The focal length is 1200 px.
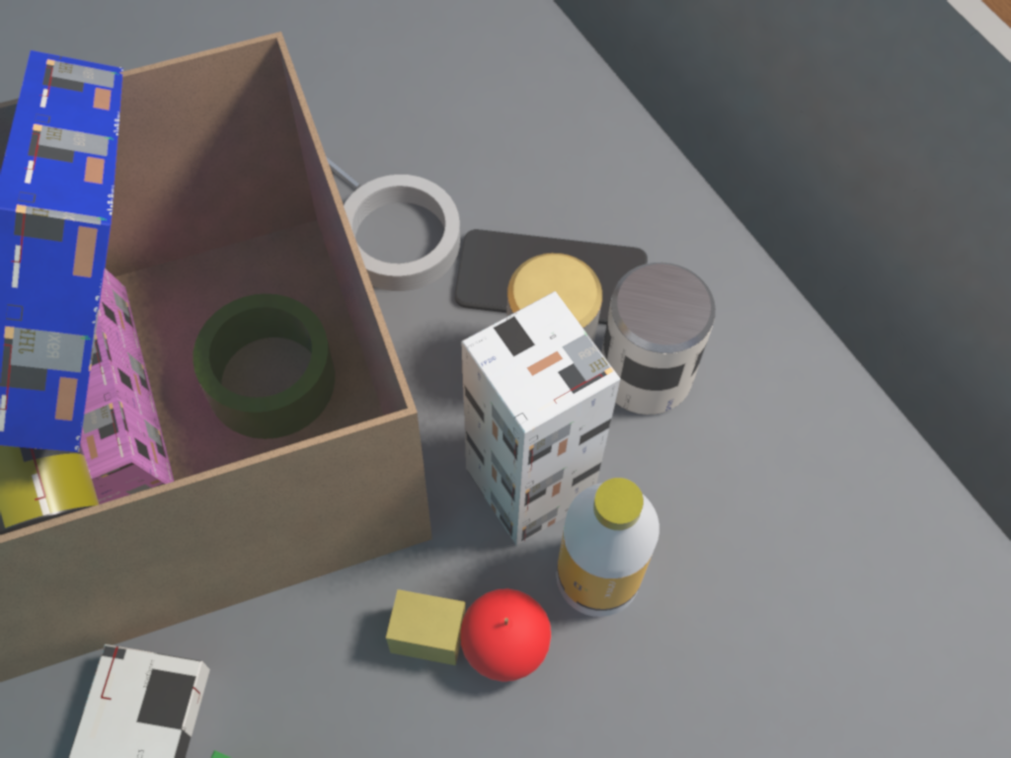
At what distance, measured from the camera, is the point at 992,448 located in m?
1.028

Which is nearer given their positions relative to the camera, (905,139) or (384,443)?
(384,443)

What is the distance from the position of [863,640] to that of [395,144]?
0.555 m

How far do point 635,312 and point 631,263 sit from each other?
0.147 m

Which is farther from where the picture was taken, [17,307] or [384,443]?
[384,443]

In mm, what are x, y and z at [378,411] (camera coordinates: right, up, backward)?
(-97, -25, -926)

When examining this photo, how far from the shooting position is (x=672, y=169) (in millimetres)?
1036

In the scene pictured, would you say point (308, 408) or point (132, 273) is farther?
point (132, 273)

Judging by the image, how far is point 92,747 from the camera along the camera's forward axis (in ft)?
2.585

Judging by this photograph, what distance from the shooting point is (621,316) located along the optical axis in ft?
2.767

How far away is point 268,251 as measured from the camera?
3.244 ft

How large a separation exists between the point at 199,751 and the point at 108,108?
1.400ft

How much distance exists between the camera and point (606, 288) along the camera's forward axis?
97.2 centimetres

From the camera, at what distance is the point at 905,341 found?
3.494ft

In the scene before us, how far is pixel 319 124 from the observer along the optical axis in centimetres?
105.1

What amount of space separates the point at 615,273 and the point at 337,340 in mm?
231

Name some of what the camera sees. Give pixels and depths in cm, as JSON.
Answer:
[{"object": "block", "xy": [426, 627], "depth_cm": 81.2}]

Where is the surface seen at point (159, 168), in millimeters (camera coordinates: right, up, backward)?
(-253, 154, -881)
